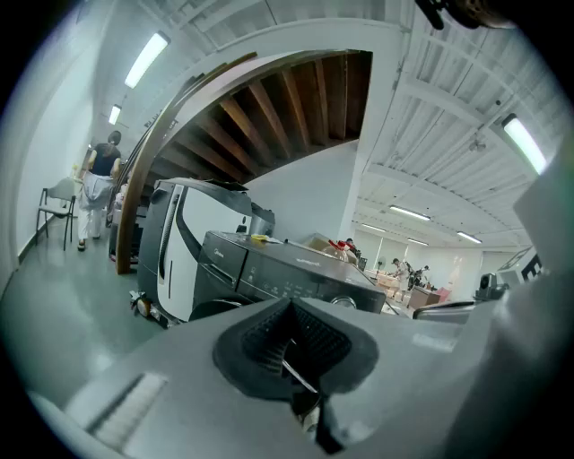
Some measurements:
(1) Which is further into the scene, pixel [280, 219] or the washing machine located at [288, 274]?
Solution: Pixel [280, 219].
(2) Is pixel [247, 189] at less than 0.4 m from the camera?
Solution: No.
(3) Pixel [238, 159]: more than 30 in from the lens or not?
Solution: Yes.
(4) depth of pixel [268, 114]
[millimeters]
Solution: 1003 mm.
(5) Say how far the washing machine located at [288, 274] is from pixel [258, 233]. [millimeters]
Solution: 1079 mm.
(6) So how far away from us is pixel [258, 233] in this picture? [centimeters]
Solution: 135.7 cm.
